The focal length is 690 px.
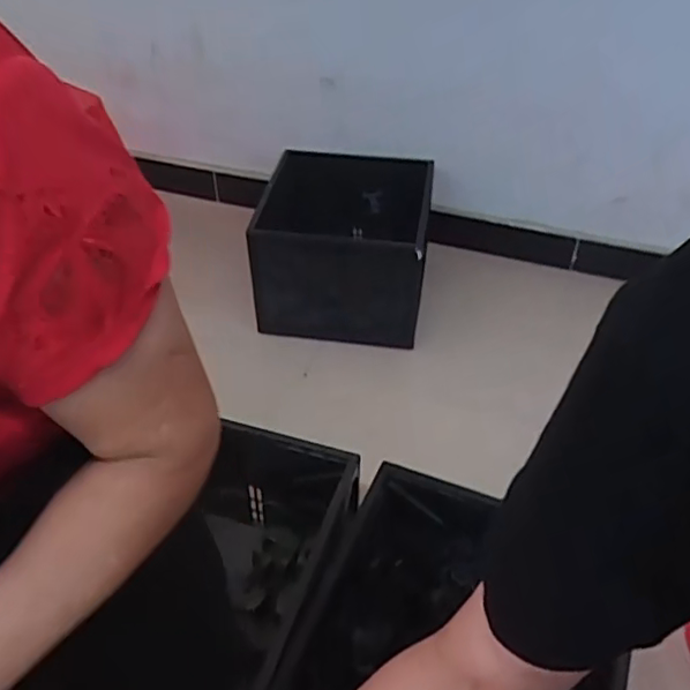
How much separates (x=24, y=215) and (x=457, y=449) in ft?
5.136

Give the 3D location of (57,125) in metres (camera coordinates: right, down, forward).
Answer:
(-0.127, -0.097, 0.306)

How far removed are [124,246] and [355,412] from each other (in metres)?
1.419

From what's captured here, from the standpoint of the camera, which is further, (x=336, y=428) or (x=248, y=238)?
(x=336, y=428)

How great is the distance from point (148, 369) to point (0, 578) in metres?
0.135

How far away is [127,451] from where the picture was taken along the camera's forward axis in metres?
0.398

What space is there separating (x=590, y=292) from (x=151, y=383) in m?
1.697

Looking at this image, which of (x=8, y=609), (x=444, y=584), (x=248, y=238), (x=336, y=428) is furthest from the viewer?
(x=336, y=428)

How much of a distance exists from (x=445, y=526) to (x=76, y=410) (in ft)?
2.939

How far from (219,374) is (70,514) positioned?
1.292m

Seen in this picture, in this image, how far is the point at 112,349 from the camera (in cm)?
36.0

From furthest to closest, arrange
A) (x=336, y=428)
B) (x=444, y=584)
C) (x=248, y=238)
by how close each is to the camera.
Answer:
(x=336, y=428) → (x=248, y=238) → (x=444, y=584)

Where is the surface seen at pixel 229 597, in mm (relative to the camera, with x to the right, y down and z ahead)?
(-198, 429, 1180)

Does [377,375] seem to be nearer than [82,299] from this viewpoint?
No

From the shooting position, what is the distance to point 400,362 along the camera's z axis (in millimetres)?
1775

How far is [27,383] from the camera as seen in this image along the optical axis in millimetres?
353

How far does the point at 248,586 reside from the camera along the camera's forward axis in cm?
120.9

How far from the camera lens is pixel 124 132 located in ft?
6.049

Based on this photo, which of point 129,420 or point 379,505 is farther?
point 379,505

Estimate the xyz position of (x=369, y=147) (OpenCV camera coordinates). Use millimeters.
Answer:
(74, -590, 2063)

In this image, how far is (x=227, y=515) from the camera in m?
1.385

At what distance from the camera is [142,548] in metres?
0.410

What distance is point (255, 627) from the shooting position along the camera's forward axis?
113.7 cm
